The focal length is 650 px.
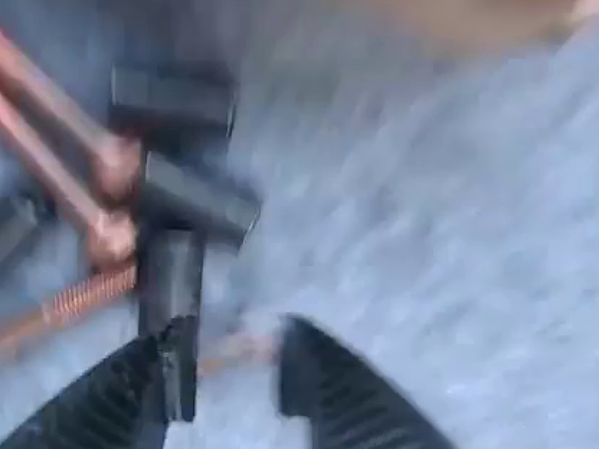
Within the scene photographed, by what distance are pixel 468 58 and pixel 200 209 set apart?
8.7 cm

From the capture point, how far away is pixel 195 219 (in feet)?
0.573

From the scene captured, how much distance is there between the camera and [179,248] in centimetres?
17.5

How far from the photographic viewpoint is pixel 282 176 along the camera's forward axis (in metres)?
0.189

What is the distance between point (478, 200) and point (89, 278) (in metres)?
0.116

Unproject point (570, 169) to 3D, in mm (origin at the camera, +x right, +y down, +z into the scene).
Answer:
(78, -16, 190)

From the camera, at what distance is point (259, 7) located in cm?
18.3

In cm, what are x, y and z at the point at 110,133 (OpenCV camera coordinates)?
(-5.3, -2.5, 17.9)

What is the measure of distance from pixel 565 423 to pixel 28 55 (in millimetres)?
193

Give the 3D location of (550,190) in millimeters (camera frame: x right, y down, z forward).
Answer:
(73, -10, 190)

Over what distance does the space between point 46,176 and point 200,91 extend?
5.0cm

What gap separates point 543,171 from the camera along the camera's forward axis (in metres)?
0.189

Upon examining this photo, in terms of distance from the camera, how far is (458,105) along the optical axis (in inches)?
7.35

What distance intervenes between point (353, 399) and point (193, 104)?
0.095 metres

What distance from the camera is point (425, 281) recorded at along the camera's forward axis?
0.634 ft

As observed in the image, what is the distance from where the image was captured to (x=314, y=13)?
7.22 inches

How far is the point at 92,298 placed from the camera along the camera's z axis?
0.608 feet

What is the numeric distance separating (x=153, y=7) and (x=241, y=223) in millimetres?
67
